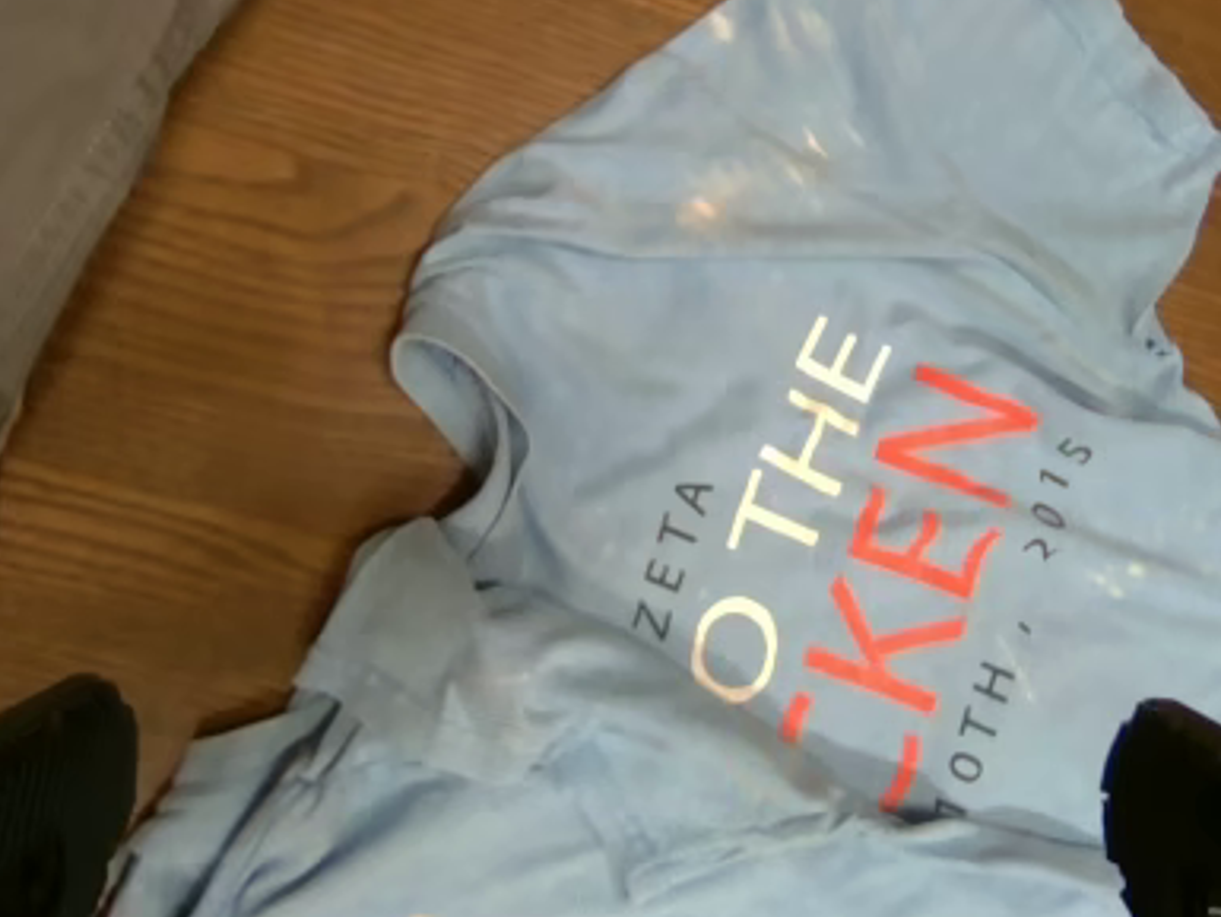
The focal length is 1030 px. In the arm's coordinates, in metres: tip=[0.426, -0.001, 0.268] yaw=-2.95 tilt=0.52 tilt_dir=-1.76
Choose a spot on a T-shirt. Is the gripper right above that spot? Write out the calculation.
T-shirt: at (791, 363)
Spot straight below the gripper: (464, 484)
Gap right in the image ≈ 0.119 m
Gap up in the image ≈ 0.044 m
Image right, in the arm's axes = (cos(yaw), sin(yaw)) = (cos(-2.95), sin(-2.95)) = (-0.982, -0.190)
Image up, in the arm's axes = (-sin(yaw), cos(yaw)) = (0.190, -0.982)
Move = gap right × image right + gap up × image up = 0.119 × (-0.982, -0.190) + 0.044 × (0.190, -0.982) = (-0.108, -0.066) m
Goal = tip + move = (0.426, -0.001) + (-0.108, -0.066) = (0.318, -0.067) m
Length of the move = √((-0.108)² + (-0.066)²) = 0.127 m
Lined up (within 0.02 m)? 0.127 ≥ 0.02, so no
